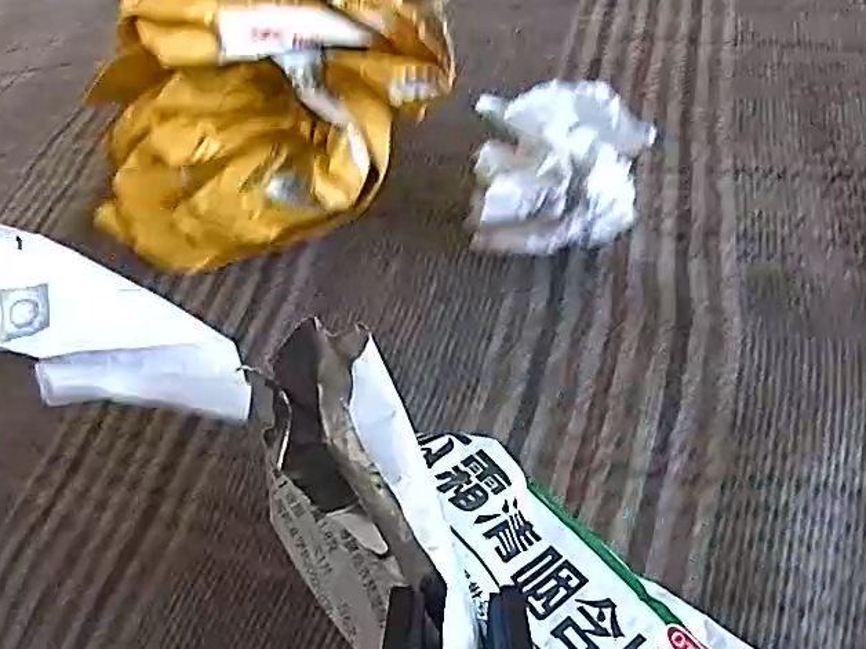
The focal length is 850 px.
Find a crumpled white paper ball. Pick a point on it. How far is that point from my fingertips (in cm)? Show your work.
Where the fingertips would meet: pixel (451, 645), depth ≈ 12.9 cm
Crumpled white paper ball: pixel (559, 167), depth ≈ 21.0 cm
Ahead = object depth - fingertip depth = 21.0 - 12.9 = 8.1 cm
Right of the fingertips ≈ 2.8 cm
Down from the fingertips ≈ -9.9 cm
Distance = sqrt(ahead^2 + right^2 + down^2) = sqrt(8.1^2 + 2.8^2 + (-9.9)^2) = 13.1 cm
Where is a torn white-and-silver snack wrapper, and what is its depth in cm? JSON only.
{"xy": [559, 594], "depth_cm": 12.7}
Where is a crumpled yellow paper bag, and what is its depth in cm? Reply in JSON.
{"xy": [262, 126], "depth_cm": 22.9}
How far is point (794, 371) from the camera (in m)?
0.19
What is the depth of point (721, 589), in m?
0.17
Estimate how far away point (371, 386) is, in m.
0.14
